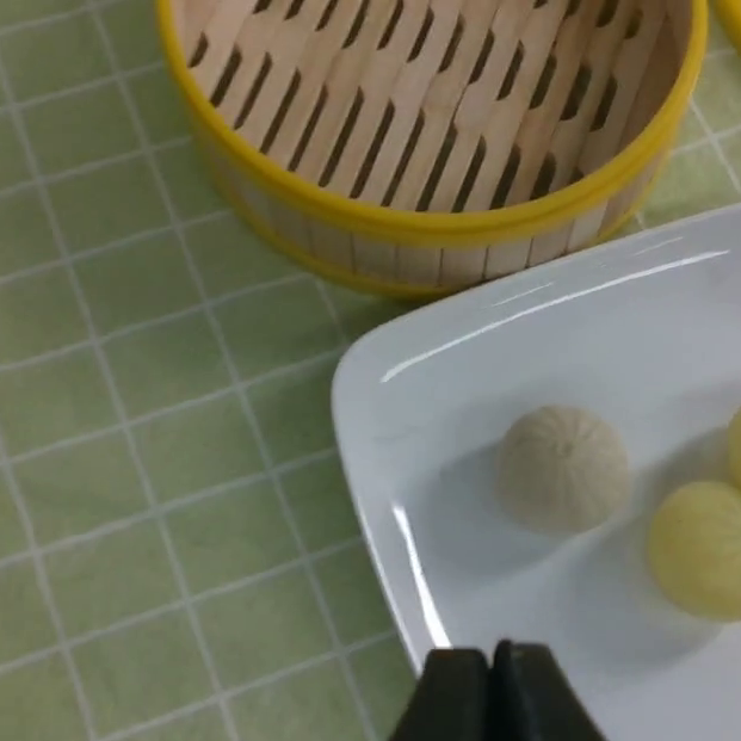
Query: If the robot shifts sideways to the camera's left, does it go toward or away from the yellow buns? Answer in JSON.
Result: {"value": "away from"}
Query: To reach the off-white bun starting at the yellow buns, which would be the wrong way to move in the image, right or left? Answer in JSON.
Result: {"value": "right"}
Query: Going by the picture, should the off-white bun be shifted right or left to make it more off-centre? Answer in JSON.
Result: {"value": "right"}
